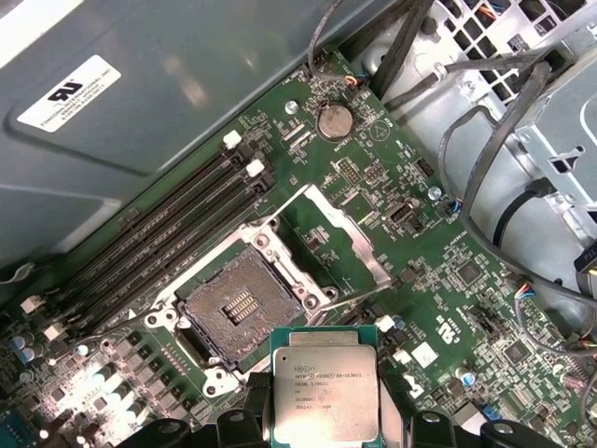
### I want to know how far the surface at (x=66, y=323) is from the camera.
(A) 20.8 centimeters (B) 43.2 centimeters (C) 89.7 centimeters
A

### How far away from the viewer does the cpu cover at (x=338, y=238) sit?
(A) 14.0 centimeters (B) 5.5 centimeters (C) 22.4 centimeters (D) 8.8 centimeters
C

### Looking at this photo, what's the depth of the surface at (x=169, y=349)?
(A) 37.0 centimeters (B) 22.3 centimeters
B

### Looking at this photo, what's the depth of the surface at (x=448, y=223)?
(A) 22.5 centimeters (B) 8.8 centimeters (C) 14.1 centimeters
A

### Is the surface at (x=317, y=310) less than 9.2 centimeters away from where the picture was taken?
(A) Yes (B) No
B

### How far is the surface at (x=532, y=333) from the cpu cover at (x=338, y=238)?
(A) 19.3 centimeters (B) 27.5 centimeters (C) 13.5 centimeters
C

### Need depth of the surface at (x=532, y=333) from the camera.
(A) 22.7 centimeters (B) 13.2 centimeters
A

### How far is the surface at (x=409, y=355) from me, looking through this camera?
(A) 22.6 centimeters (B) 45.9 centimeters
A

